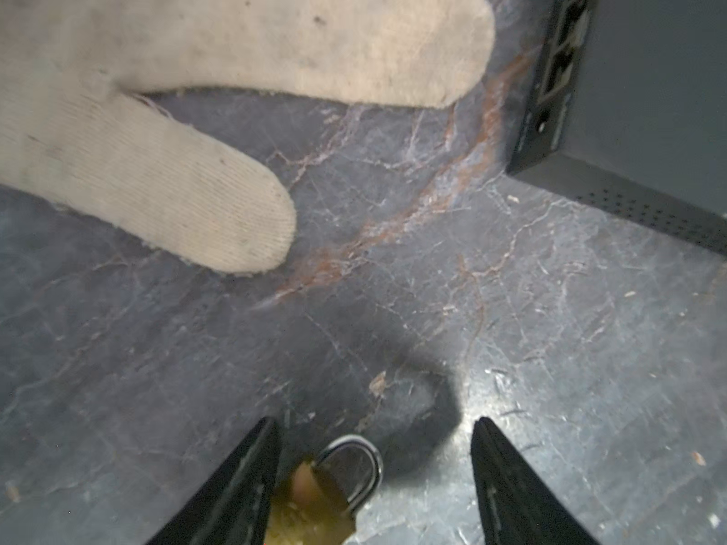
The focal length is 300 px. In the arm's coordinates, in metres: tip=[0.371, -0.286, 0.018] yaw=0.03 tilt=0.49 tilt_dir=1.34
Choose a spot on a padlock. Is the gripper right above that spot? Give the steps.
Padlock: at (311, 517)
Spot straight below the gripper: (367, 427)
Error right in the image: about -0.017 m
Error up in the image: about -0.015 m
Image right, in the arm's axes = (cos(yaw), sin(yaw)) = (cos(0.03), sin(0.03)) = (1.000, 0.030)
Image up, in the arm's axes = (-sin(yaw), cos(yaw)) = (-0.030, 1.000)
Move = error right * image right + error up * image up = -0.017 * (1.000, 0.030) + (-0.015) * (-0.030, 1.000) = (-0.017, -0.016) m
New position = tip + move = (0.371, -0.286) + (-0.017, -0.016) = (0.354, -0.302) m
Distance to move = sqrt((-0.017)^2 + (-0.016)^2) = 0.023 m
Lined up (within 0.02 m)? 0.023 >= 0.02, so no
